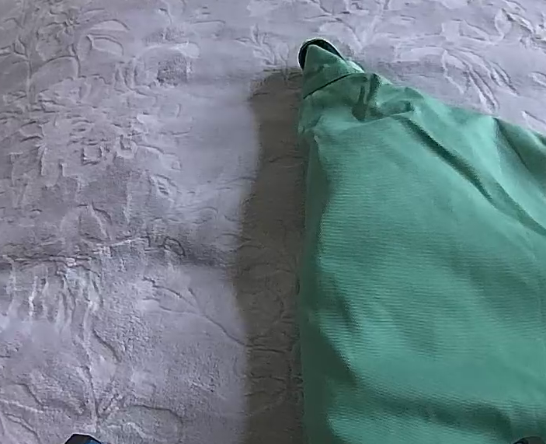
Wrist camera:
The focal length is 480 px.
1. Let me know the depth of the green garment at [486, 345].
Measured from the camera, the green garment at [486, 345] is 20.3 centimetres away.
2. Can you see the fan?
No
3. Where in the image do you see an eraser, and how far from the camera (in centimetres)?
This image doesn't seem to have an eraser in it.
4. What's the depth to point [214, 92]?
The image puts point [214, 92] at a depth of 36.6 centimetres.
5. Find a lilac embossed blanket and give the pixel.
[66, 158]
6. closer to camera: point [73, 15] or point [46, 371]?
Of point [73, 15] and point [46, 371], the lower depth value goes to point [46, 371].
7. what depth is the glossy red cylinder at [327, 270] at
This image doesn't seem to have a glossy red cylinder in it.
